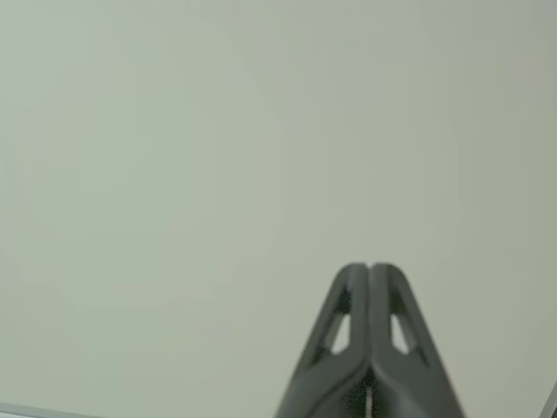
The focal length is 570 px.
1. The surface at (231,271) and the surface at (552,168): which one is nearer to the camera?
The surface at (552,168)
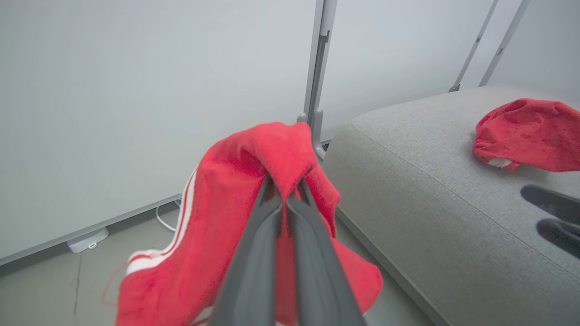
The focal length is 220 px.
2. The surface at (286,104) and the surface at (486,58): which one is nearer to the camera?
The surface at (286,104)
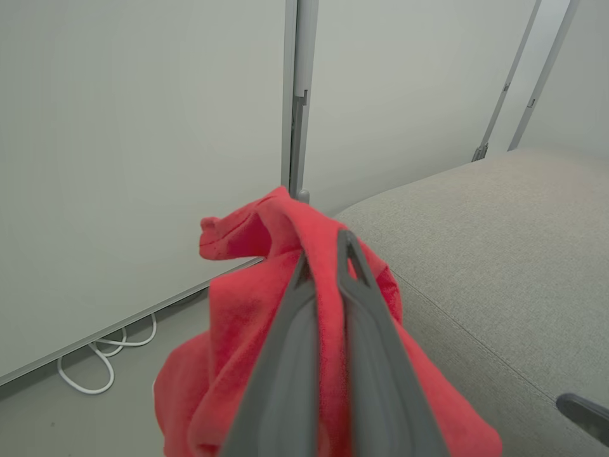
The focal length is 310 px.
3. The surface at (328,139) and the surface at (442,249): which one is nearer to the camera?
The surface at (442,249)
